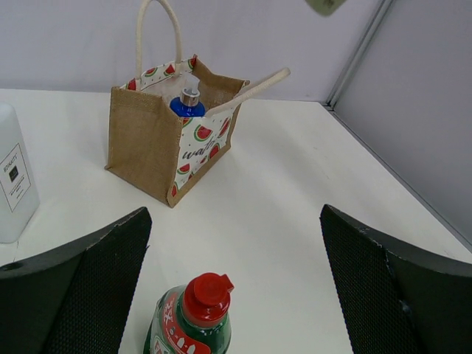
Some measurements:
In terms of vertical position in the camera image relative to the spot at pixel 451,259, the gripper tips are further up.
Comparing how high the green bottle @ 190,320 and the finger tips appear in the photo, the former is lower.
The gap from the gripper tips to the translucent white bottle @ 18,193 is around 32 cm.
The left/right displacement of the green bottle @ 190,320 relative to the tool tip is 3 cm left.
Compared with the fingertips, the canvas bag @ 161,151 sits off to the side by 11 cm left.
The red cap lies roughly 6 cm from the fingertips.
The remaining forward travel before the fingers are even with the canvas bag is 22 cm.
